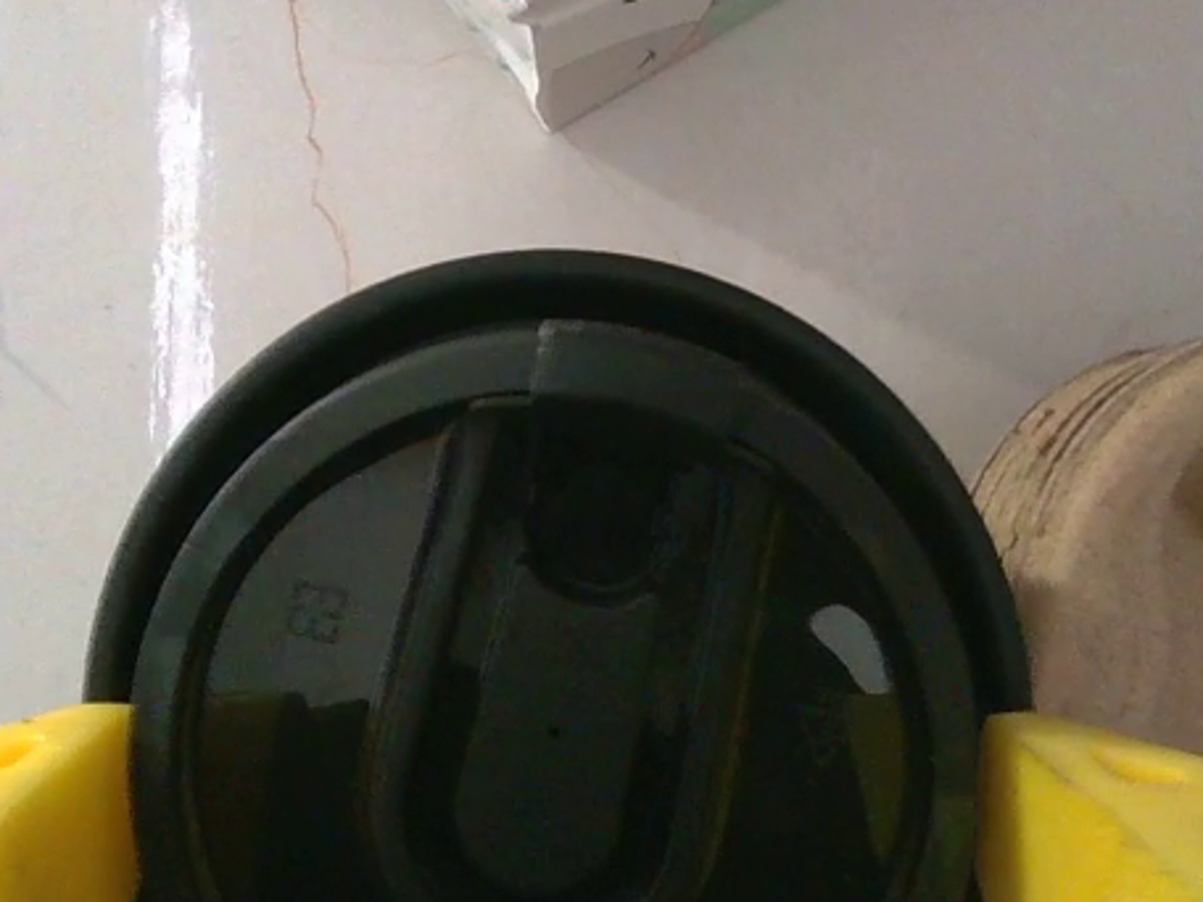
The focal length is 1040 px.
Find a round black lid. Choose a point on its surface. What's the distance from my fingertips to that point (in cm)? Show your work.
Where the fingertips would meet: at (560, 758), depth ≈ 9.4 cm
Round black lid: at (560, 636), depth ≈ 8.5 cm
Ahead = object depth - fingertip depth = 8.5 - 9.4 = -0.9 cm
Right of the fingertips ≈ 0.0 cm
Down from the fingertips ≈ -1.3 cm
Distance = sqrt(ahead^2 + right^2 + down^2) = sqrt((-0.9)^2 + 0.0^2 + (-1.3)^2) = 1.6 cm
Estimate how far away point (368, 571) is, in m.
0.086
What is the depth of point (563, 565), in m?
0.086
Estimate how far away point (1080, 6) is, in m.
0.210
